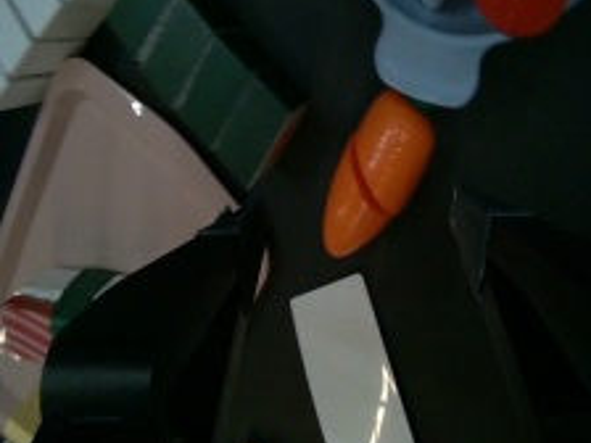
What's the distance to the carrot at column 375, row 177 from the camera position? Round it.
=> Maybe 20 centimeters.
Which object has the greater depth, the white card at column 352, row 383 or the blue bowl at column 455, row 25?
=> Probably the white card.
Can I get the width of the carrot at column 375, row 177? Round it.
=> About 3 centimeters across.
